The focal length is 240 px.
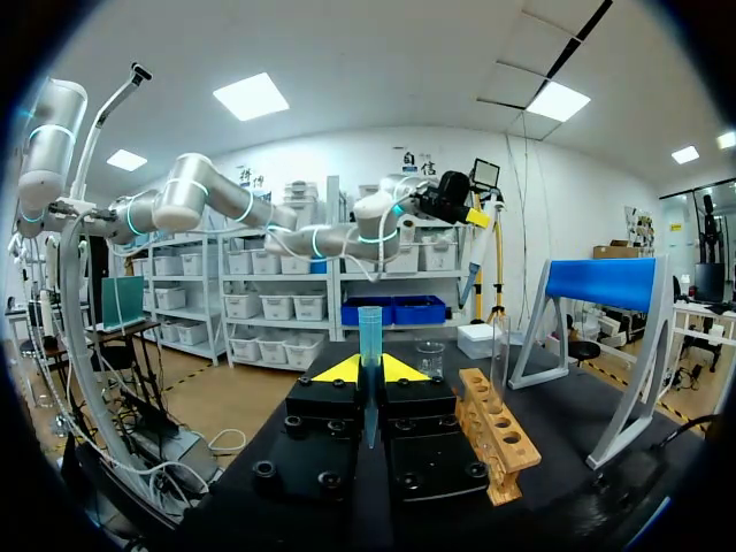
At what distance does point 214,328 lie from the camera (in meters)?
2.327

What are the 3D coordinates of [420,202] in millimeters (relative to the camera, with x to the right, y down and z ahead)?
(105, -148, 519)

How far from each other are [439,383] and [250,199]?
69.5cm

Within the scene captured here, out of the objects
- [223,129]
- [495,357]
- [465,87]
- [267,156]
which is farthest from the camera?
[267,156]

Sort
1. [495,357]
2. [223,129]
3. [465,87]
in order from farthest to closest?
[223,129] > [465,87] > [495,357]

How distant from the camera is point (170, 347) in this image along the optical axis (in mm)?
2316

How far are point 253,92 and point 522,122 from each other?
284.8 cm

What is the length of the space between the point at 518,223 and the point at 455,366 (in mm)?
2411

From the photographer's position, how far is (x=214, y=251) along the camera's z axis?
2353mm

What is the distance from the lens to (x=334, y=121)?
2.319 m

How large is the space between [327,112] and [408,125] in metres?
0.950

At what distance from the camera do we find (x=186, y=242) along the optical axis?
2147 millimetres

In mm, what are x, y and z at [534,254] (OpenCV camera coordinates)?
(1866, -169, 2360)

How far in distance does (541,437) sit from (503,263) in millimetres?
2461

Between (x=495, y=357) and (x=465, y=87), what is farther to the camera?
(x=465, y=87)

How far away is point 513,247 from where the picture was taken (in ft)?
7.760

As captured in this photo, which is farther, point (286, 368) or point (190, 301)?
point (190, 301)

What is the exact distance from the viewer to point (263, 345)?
2006mm

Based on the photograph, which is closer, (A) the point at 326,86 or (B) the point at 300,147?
(A) the point at 326,86

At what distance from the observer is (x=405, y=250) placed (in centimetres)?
185.4

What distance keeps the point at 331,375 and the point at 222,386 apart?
2.262 metres

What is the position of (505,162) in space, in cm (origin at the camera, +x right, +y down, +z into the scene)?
(156.9, -126.2, 236.5)

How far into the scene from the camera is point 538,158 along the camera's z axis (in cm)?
233.7
